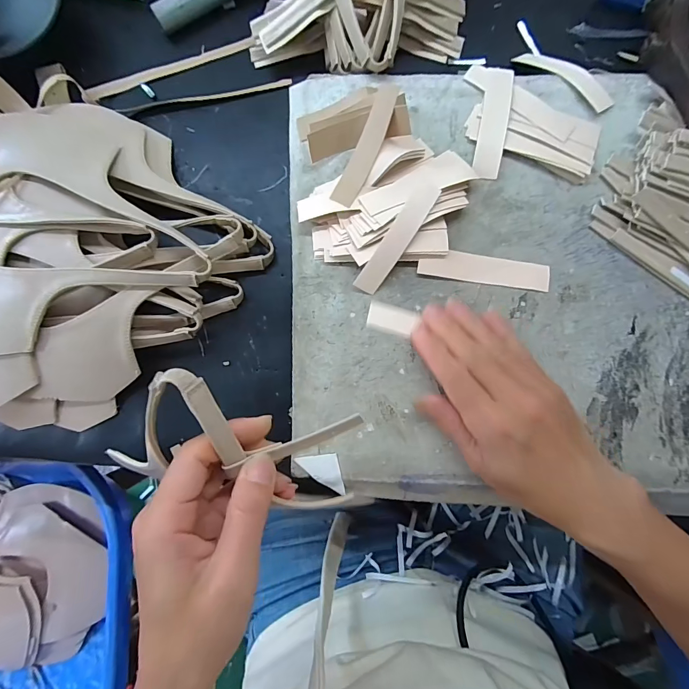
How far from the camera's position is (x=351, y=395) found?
0.865ft

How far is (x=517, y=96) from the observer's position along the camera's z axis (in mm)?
279

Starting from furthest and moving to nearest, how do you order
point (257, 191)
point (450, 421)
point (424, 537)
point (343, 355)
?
1. point (424, 537)
2. point (257, 191)
3. point (343, 355)
4. point (450, 421)

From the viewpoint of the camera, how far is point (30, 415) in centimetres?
27.5

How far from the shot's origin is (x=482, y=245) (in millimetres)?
273

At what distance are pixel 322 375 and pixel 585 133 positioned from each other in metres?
0.26

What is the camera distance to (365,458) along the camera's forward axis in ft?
0.85

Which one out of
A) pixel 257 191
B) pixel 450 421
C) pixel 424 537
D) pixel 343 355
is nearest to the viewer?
pixel 450 421

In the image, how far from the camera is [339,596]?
1.114 feet

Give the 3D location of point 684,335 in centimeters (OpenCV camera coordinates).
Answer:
(23.5, -0.6, 26.6)

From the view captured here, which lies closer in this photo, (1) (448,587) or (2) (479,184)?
(2) (479,184)

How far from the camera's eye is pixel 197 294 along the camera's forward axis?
28.2 centimetres

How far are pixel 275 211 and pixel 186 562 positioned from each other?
24.6 cm

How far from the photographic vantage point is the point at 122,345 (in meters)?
0.26

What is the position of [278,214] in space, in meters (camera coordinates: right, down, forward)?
(-0.053, -0.105, 0.303)

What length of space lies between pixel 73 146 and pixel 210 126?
3.98 inches

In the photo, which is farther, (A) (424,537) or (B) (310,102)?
(A) (424,537)

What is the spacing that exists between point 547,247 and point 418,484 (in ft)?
0.63

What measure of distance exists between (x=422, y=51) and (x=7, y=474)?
0.70 metres

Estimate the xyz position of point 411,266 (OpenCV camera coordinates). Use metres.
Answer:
(0.048, -0.056, 0.271)

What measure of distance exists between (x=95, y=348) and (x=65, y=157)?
0.453ft

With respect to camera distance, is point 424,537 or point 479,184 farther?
point 424,537

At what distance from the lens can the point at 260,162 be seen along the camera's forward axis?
0.31 meters
